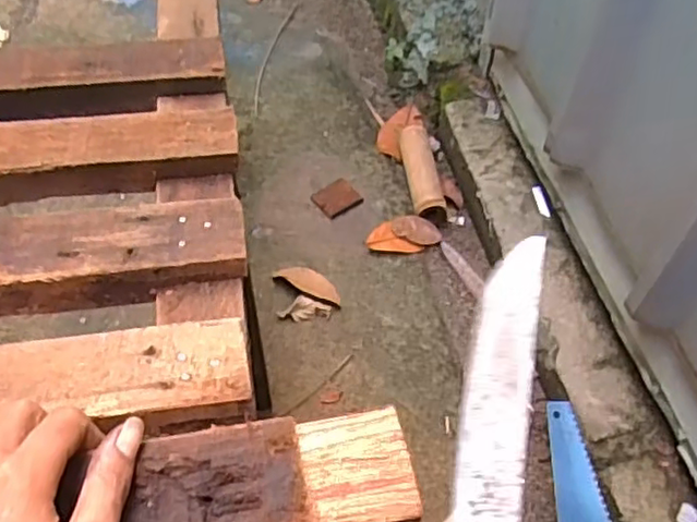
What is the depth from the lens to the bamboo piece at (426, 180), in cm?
113.3
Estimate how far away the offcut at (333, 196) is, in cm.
111.0
